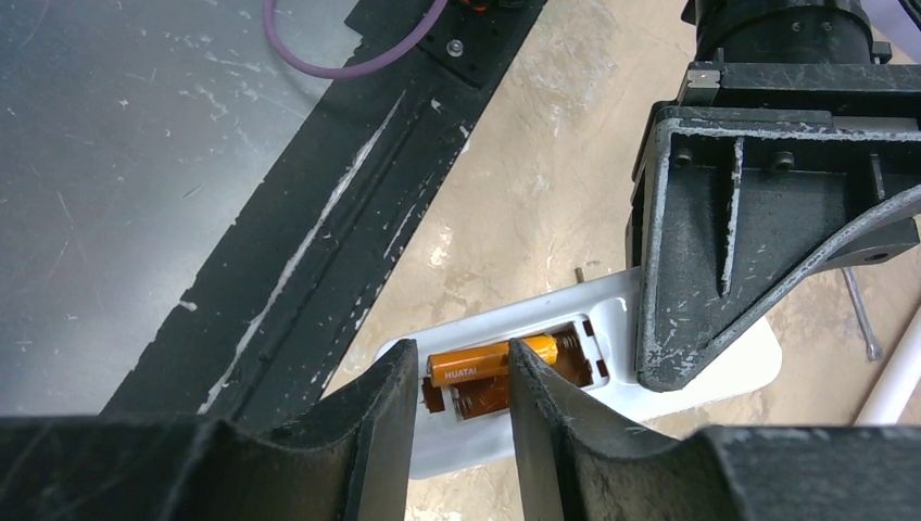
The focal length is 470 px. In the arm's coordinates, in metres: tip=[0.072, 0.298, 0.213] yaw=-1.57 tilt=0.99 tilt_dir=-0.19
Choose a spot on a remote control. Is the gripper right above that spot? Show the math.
Remote control: pixel (751, 364)
Going straight down, the gripper lands at: (460, 350)
Gap right in the image ≈ 0.085 m
Gap up in the image ≈ -0.004 m
Image right, in the arm's axes = (cos(yaw), sin(yaw)) = (cos(-1.57), sin(-1.57)) = (0.001, -1.000)
Image up, in the arm's axes = (-sin(yaw), cos(yaw)) = (1.000, 0.001)
Move = gap right × image right + gap up × image up = 0.085 × (0.001, -1.000) + (-0.004) × (1.000, 0.001) = (-0.004, -0.085) m
Target = tip + move = (0.072, 0.298) + (-0.004, -0.085) = (0.068, 0.213) m
Length of the move = √((-0.004)² + (-0.085)²) = 0.085 m
Lined up (within 0.02 m)? 0.085 ≥ 0.02, so no
